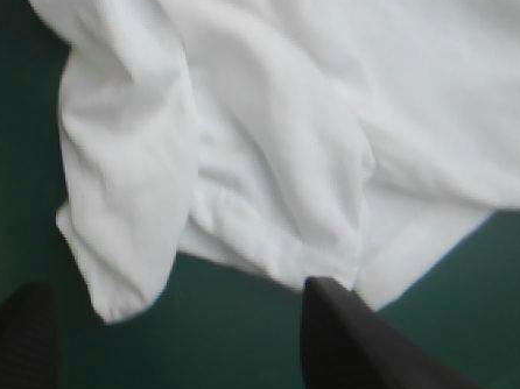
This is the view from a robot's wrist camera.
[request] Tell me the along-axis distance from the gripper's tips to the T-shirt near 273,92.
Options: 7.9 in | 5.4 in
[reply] 5.4 in
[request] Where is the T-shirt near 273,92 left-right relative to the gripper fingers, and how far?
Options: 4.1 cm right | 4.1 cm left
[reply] 4.1 cm right
